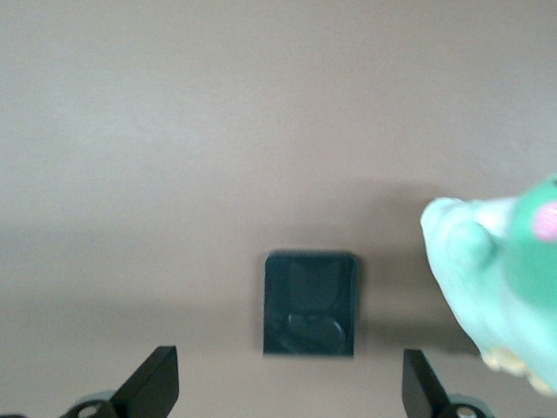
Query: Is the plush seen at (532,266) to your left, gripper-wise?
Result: Nope
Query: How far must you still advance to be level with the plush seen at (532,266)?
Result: About 0.006m, forward only.
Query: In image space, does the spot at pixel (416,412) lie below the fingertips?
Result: Yep.
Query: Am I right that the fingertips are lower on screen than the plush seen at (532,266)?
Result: Yep.
